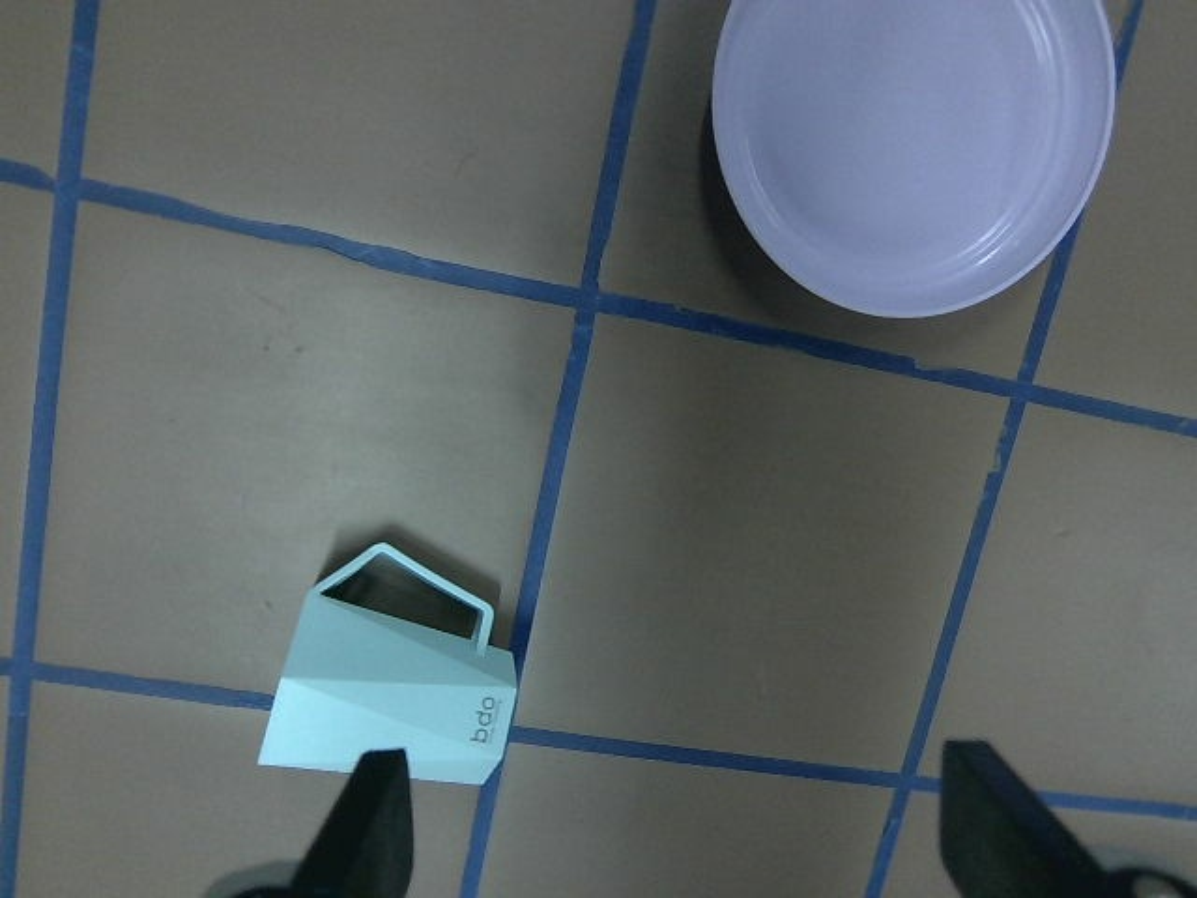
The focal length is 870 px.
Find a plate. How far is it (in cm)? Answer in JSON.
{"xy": [911, 144], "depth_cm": 43.0}
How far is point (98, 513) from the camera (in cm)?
42.0
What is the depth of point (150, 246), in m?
0.40
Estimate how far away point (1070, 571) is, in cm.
49.9
